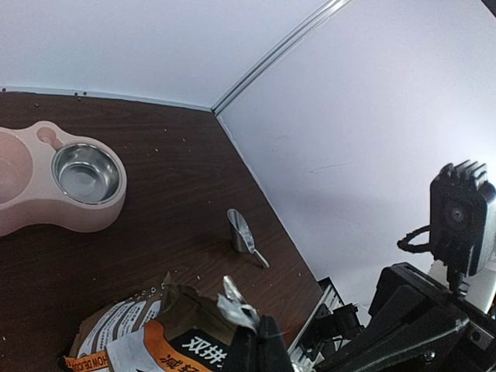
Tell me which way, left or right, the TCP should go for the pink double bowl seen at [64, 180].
left
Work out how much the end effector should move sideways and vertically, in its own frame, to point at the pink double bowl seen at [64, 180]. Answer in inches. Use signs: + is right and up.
[-11.8, -1.2]
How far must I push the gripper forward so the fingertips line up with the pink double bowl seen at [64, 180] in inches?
9.7
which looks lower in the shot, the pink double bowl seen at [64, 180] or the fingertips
the fingertips
